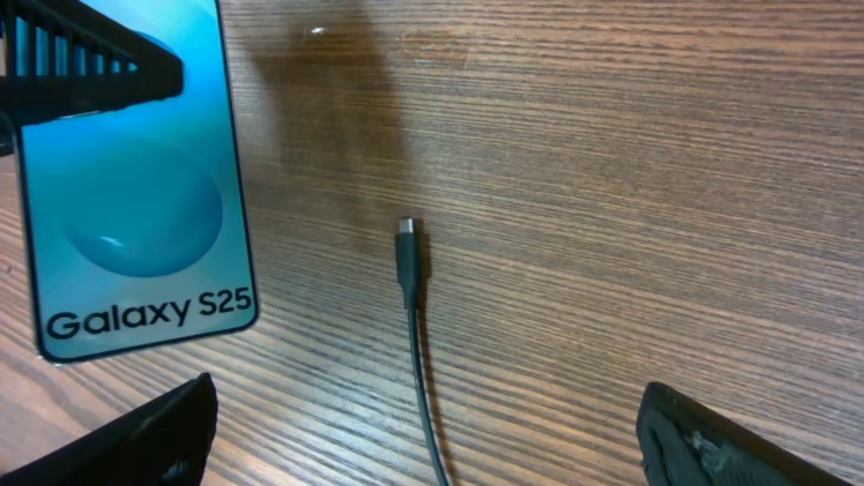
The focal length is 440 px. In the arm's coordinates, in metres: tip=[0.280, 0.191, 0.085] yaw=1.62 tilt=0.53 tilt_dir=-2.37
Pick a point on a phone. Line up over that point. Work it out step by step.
Phone: pixel (137, 230)
Going straight down, the gripper lands at: (511, 316)
Gap right in the image ≈ -0.119 m
Gap up in the image ≈ 0.036 m
Image right, in the arm's axes = (cos(yaw), sin(yaw)) = (cos(1.62), sin(1.62)) = (-0.049, 0.999)
Image up, in the arm's axes = (-sin(yaw), cos(yaw)) = (-0.999, -0.049)
Move = gap right × image right + gap up × image up = -0.119 × (-0.049, 0.999) + 0.036 × (-0.999, -0.049) = (-0.030, -0.121) m
New position = tip + move = (0.280, 0.191) + (-0.030, -0.121) = (0.250, 0.070) m
Distance to move = √((-0.030)² + (-0.121)²) = 0.125 m
Lined up already (within 0.02 m)? 0.125 ≥ 0.02, so no
